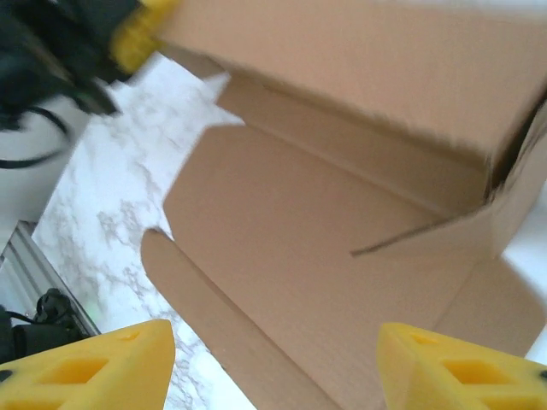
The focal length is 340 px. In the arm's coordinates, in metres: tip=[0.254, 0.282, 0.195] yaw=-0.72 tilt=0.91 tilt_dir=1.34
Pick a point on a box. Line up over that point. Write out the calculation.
Box: pixel (371, 190)
Where the gripper would land: (407, 332)
Offset right in the image ≈ -0.015 m
Offset up in the image ≈ 0.113 m
Image right, in the arm's axes = (cos(yaw), sin(yaw)) = (cos(-0.72), sin(-0.72)) = (0.752, -0.659)
Image up, in the arm's axes = (-sin(yaw), cos(yaw)) = (0.659, 0.752)
Move = offset right * image right + offset up * image up = -0.015 * (0.752, -0.659) + 0.113 * (0.659, 0.752) = (0.063, 0.095) m
New position = tip + move = (0.254, 0.282) + (0.063, 0.095) = (0.317, 0.377) m
Distance to move = sqrt(0.063^2 + 0.095^2) = 0.114 m
Lined up to begin with (within 0.02 m)? 0.114 >= 0.02, so no
